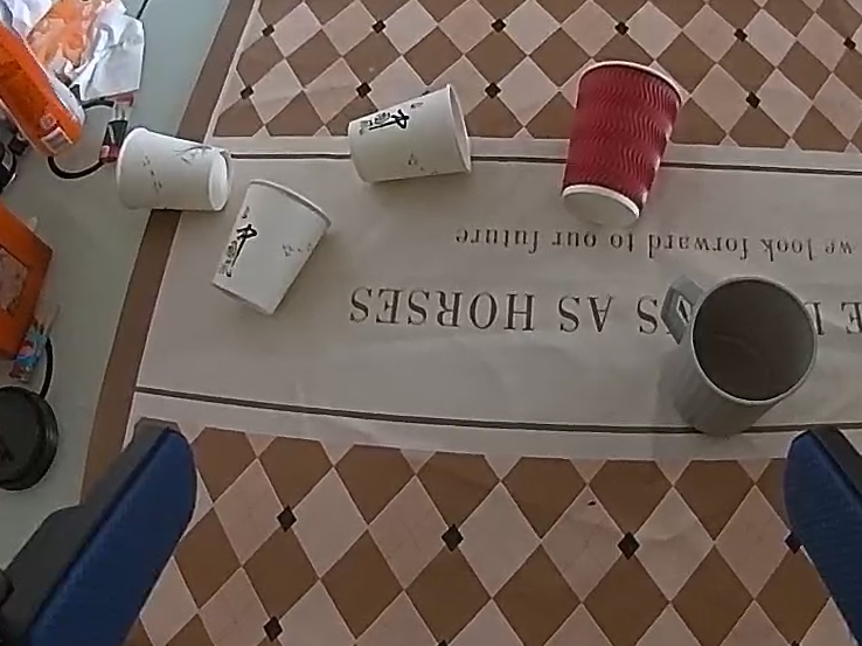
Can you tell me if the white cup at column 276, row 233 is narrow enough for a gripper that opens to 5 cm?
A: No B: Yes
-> A
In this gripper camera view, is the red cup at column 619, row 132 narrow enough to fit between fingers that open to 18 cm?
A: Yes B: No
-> A
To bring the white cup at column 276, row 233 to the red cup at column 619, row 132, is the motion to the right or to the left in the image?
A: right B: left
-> A
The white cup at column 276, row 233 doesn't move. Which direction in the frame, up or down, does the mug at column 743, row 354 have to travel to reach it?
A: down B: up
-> B
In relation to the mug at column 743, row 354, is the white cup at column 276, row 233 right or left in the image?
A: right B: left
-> B
